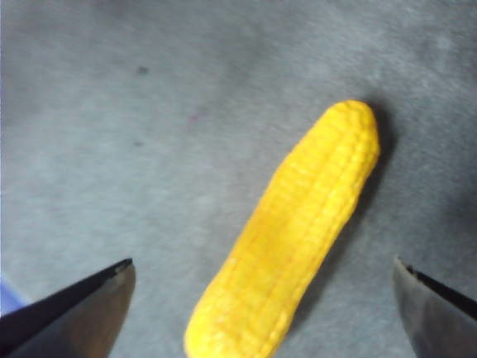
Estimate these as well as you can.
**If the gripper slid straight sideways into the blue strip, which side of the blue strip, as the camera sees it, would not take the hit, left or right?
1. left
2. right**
1

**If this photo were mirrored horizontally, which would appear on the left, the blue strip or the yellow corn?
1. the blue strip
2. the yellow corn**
2

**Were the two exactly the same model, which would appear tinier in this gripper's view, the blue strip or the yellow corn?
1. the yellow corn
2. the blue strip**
2

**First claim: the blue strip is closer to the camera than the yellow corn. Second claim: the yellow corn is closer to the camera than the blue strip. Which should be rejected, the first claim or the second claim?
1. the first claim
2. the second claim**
1

